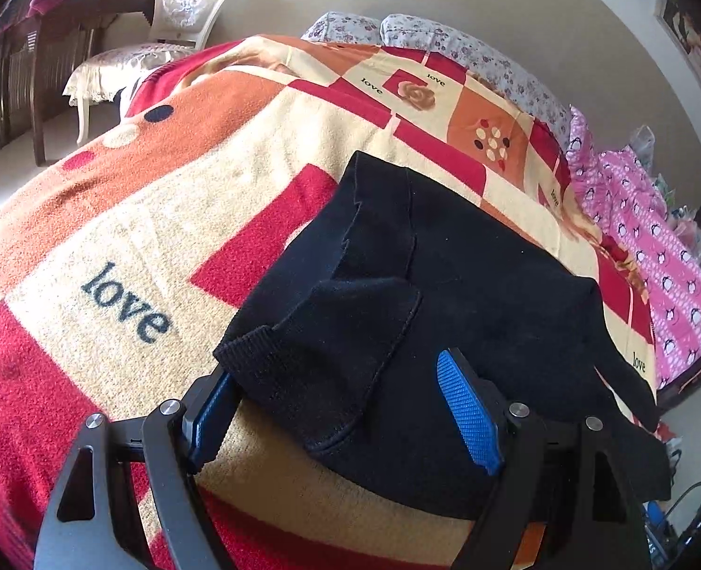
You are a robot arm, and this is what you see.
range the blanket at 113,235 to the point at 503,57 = 1.167 m
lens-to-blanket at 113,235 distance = 0.125 m
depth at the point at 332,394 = 0.111 m
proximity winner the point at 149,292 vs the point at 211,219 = the point at 149,292
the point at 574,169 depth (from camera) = 0.770 m
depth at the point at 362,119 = 0.284 m
